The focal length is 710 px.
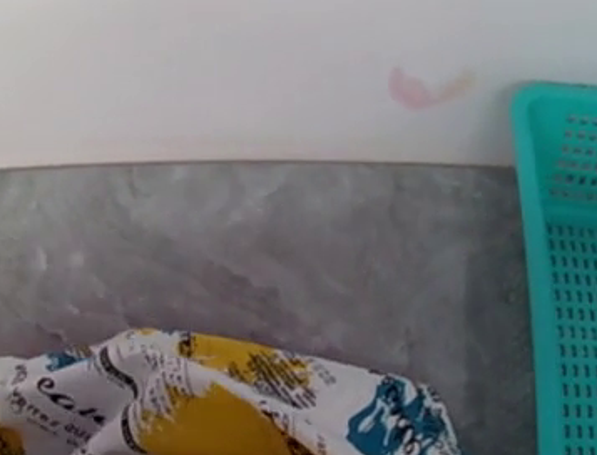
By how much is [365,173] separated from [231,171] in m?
0.108

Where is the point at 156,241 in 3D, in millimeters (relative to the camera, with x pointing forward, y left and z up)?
(538, 109, -10)

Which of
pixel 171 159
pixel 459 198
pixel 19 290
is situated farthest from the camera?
pixel 171 159

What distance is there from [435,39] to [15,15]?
30.8 cm

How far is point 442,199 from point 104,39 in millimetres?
287

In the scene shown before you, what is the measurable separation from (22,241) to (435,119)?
0.345m

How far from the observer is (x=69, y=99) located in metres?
0.547

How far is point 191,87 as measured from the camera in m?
0.539

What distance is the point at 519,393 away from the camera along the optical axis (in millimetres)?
453

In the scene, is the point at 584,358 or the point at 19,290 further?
the point at 19,290

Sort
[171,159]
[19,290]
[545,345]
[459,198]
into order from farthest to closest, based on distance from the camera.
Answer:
1. [171,159]
2. [459,198]
3. [19,290]
4. [545,345]

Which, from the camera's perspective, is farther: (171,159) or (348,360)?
(171,159)

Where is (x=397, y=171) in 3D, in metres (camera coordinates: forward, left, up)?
(0.571, -0.080, 0.046)

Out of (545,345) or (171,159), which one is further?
(171,159)

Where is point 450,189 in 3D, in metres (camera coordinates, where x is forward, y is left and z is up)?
(0.558, -0.121, 0.032)

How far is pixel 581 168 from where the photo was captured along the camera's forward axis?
51.3 cm

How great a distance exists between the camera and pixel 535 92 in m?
0.477

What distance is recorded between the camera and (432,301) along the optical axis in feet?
1.634

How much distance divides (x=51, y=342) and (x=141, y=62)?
218 millimetres

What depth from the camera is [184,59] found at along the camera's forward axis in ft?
1.695

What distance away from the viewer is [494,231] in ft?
1.749

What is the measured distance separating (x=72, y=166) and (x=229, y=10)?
0.696 feet

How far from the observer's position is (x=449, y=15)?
47.1 centimetres
